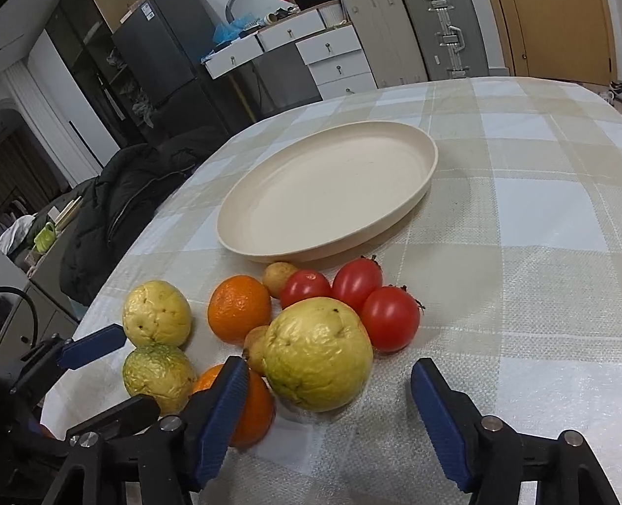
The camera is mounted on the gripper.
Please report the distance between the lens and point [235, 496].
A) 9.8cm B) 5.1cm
A

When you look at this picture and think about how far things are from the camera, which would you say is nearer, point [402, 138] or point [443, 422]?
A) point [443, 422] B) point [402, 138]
A

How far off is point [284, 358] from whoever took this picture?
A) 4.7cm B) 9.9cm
B

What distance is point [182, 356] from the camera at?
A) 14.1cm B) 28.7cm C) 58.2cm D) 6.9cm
A

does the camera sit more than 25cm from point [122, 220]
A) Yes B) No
A

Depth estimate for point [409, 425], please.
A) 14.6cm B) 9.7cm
B

